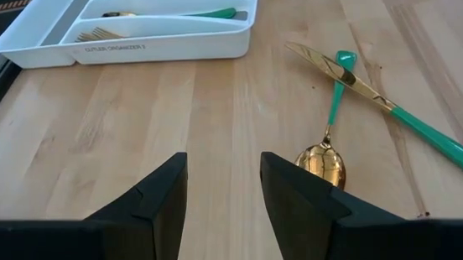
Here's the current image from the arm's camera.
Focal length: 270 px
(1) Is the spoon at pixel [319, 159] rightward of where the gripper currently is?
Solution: Yes.
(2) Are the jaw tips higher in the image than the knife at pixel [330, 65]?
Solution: No.
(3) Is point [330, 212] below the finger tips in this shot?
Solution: Yes.
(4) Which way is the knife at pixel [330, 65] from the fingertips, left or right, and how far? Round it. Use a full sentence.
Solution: The side-to-side move that centers the gripper on the knife at pixel [330, 65] is 12cm to the right.
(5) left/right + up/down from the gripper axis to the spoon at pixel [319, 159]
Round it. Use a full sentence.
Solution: The sideways and vertical offset from the gripper's axis to the spoon at pixel [319, 159] is 9cm to the right and 5cm down.
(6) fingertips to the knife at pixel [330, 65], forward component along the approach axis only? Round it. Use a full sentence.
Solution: The forward distance from the fingertips along the gripper's axis to the knife at pixel [330, 65] is 19cm.
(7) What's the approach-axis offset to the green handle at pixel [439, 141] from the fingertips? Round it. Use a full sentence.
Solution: In the gripper's forward direction, the gap from the tips to the green handle at pixel [439, 141] measures 10cm.
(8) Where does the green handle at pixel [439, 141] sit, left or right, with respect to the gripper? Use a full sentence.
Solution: Horizontally, the green handle at pixel [439, 141] is offset from the gripper to the right.
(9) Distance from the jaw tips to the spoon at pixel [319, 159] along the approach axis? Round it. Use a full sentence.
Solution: The along-axis distance from the fingertips to the spoon at pixel [319, 159] works out to 10cm.
